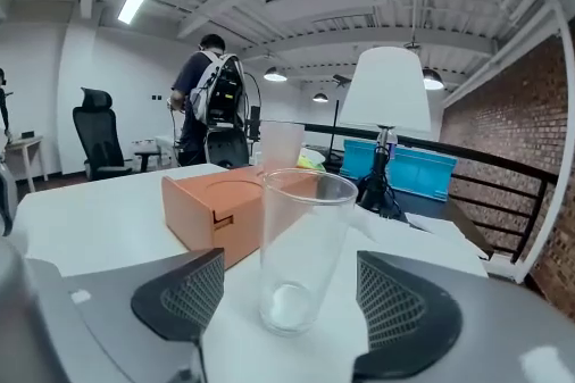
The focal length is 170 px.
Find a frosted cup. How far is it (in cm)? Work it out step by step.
Position in the image: (281, 139)
Edge pixels: (261, 147), (300, 147)
Size in pixels = 300 - 261 = 39 px
Real size ≈ 6.3 cm
Depth = focal length × real size / size in pixels = 170 × 6.3 / 39 = 27.5 cm
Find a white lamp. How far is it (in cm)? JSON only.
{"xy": [388, 94], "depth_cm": 28.7}
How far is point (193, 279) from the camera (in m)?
0.061
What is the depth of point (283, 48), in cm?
349.1
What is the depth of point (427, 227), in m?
0.295
